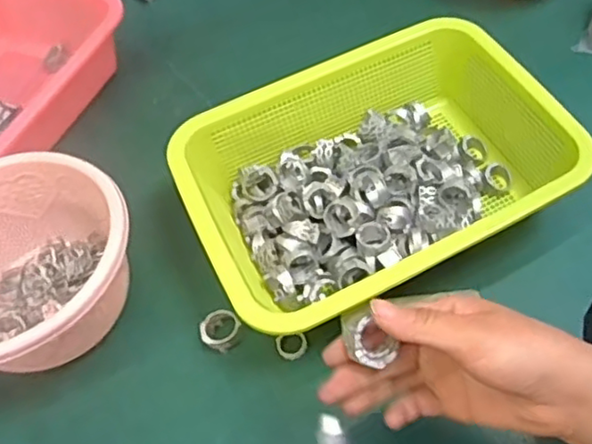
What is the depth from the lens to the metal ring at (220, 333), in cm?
44.6
